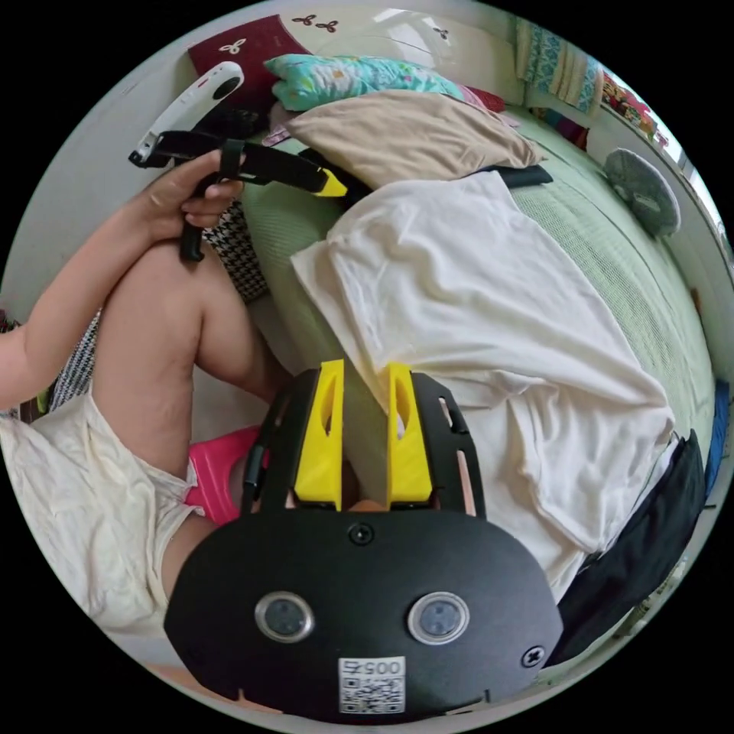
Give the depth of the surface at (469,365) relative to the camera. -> 7.7 in
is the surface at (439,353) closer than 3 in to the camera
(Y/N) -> N
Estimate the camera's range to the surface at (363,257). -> 9.8 in
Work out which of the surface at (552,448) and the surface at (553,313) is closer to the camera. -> the surface at (552,448)
